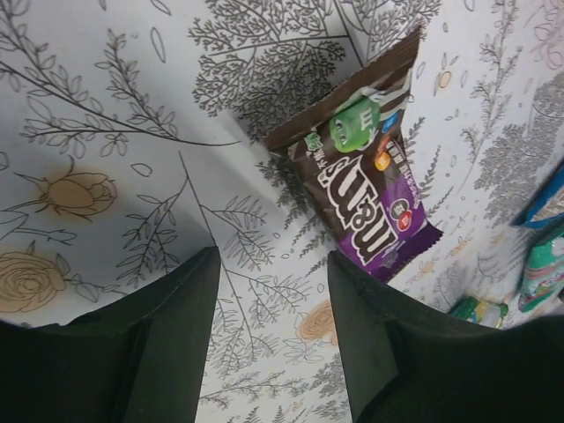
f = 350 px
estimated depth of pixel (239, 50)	10.9 centimetres
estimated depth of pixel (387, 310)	8.1 centimetres
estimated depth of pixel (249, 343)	20.6 centimetres
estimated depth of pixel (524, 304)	44.3 centimetres
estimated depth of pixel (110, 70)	9.5 centimetres
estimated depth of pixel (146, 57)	9.7 centimetres
